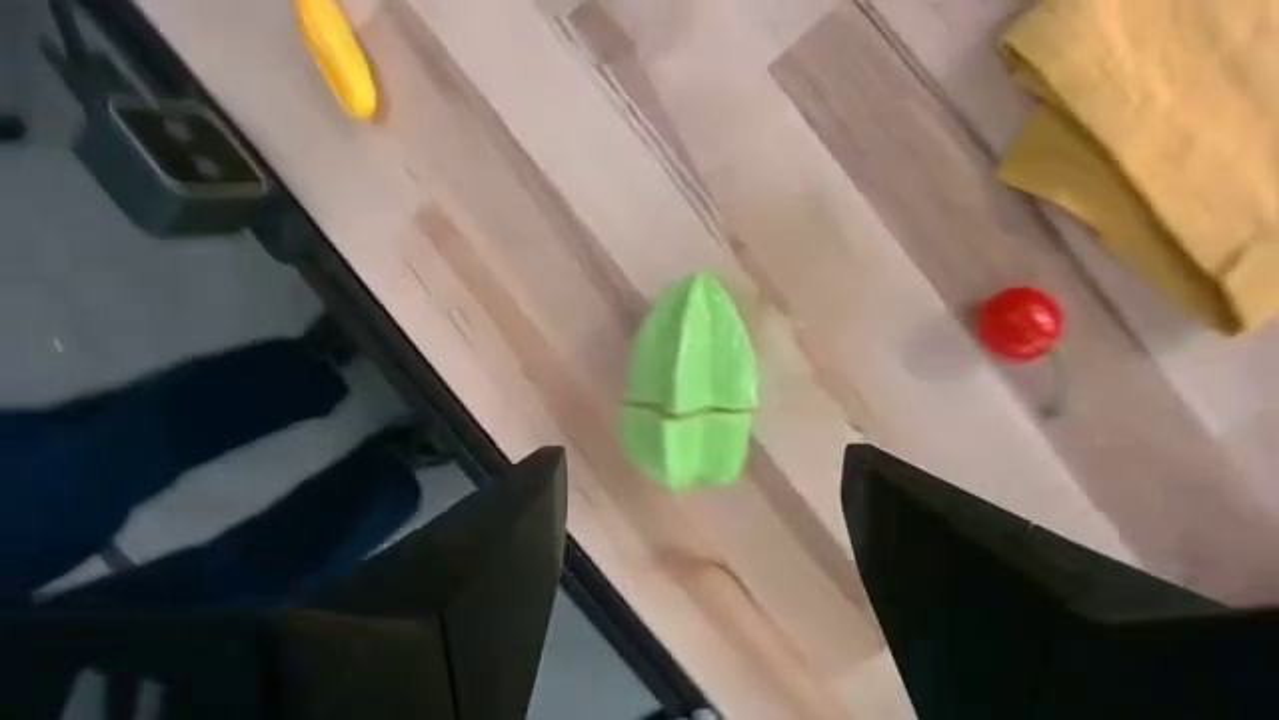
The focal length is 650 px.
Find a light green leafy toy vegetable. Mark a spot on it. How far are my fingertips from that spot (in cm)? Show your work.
Where the fingertips would meet: at (715, 471), depth: about 10.9 cm
Light green leafy toy vegetable: at (690, 403), depth: about 22.3 cm
Forward = object depth - fingertip depth = 22.3 - 10.9 = 11.4 cm
Right of the fingertips: about 0.2 cm
Down from the fingertips: about -0.4 cm
Straight-line distance = sqrt(forward^2 + right^2 + down^2) = sqrt(11.4^2 + 0.2^2 + (-0.4)^2) = 11.4 cm
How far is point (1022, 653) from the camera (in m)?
0.062
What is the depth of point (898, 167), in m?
0.235
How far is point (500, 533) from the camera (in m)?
0.073
